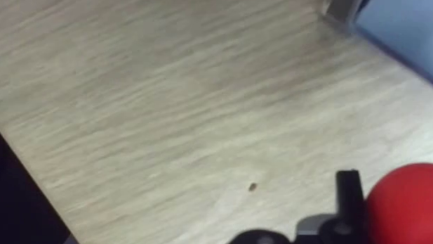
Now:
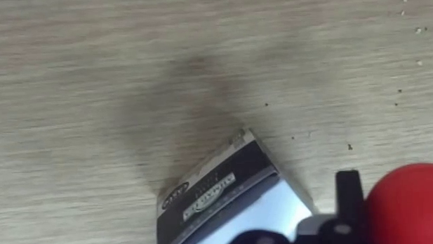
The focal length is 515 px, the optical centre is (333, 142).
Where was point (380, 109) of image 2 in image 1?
out of view
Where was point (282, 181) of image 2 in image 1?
out of view
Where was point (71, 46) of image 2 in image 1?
out of view
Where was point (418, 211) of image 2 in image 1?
moved
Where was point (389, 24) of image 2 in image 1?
out of view
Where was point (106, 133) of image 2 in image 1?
out of view
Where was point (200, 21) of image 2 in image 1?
out of view
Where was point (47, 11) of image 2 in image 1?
out of view
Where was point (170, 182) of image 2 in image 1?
out of view
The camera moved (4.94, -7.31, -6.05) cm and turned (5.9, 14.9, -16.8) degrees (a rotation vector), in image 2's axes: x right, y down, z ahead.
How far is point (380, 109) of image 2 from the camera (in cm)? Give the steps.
In image 1: out of view, so can't triangulate
Estimated depth ≈ 32.0 cm
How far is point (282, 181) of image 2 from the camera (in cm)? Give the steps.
In image 1: out of view, so can't triangulate
Estimated depth ≈ 22.1 cm
